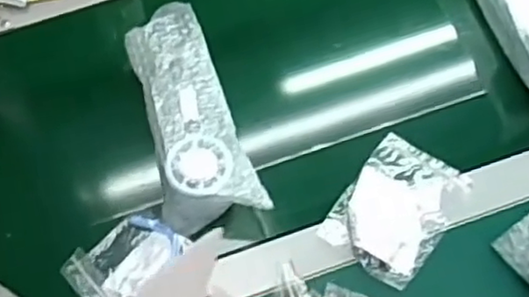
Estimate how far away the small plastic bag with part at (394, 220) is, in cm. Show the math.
Edges: (440, 160), (364, 269)
True span ≈ 11.9 cm
Span in the image = √((440 - 364)² + (269 - 160)²) = 133 px
Focal length ≈ 660 px
Depth = focal length × true span / span in the image = 660 × 11.9 / 133 = 59.1 cm
